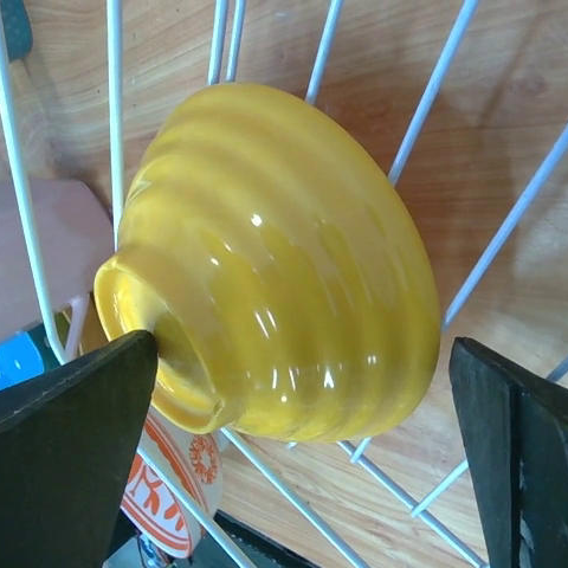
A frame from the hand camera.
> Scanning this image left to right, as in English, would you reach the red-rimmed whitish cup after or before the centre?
before
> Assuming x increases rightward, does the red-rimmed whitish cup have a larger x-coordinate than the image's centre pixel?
no
